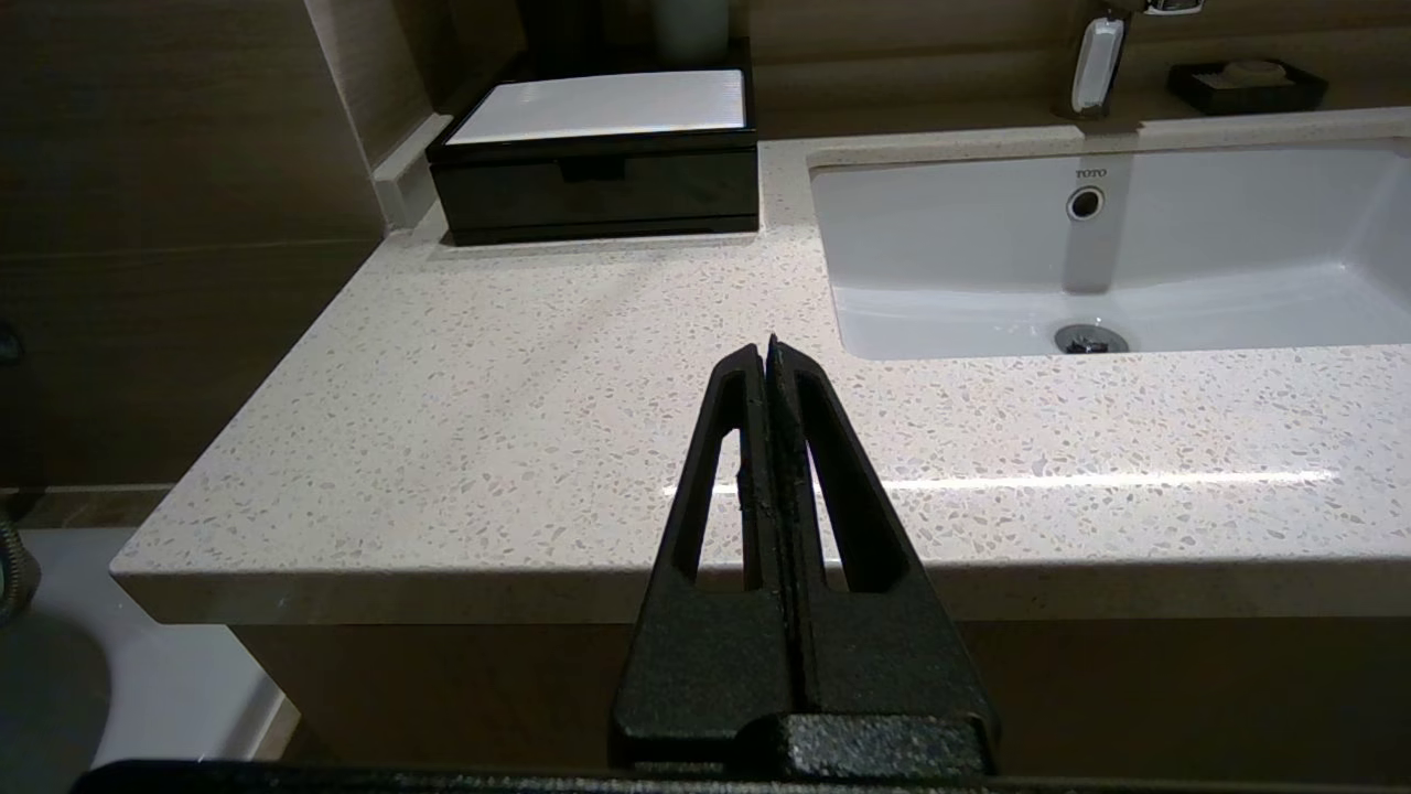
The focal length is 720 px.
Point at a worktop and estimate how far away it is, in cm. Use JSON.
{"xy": [529, 419], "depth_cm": 35.1}
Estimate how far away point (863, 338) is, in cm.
62.2
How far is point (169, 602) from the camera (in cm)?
30.7
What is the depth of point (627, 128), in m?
0.462
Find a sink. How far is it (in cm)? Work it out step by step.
Location: (1214, 221)
Edges: (1110, 154), (1115, 331)
Size in the image = √((1115 − 1110)² + (331 − 154)²) = 177 px
Actual size ≈ 15.2 cm
Depth = focal length × actual size ÷ size in the image = 720 × 15.2 ÷ 177 = 61.8 cm
